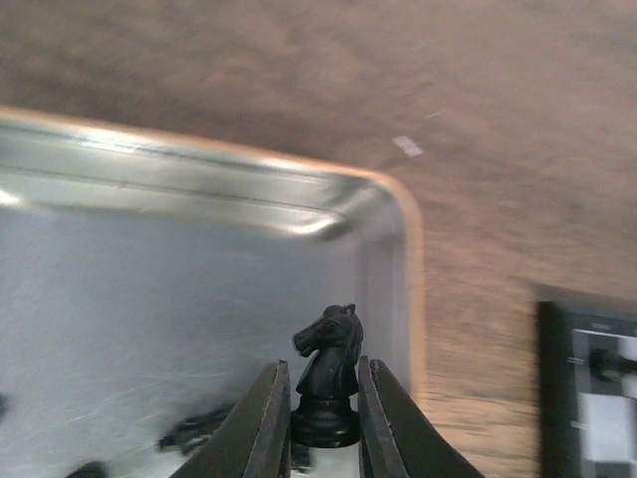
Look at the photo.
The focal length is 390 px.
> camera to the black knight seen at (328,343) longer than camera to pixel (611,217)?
no
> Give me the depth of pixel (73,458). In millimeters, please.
143 millimeters
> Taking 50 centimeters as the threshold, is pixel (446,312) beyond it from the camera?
no
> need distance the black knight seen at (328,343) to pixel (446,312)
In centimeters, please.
13.2 centimeters
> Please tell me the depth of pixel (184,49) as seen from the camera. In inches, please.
7.6 inches
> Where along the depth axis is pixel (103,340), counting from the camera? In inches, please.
6.1 inches
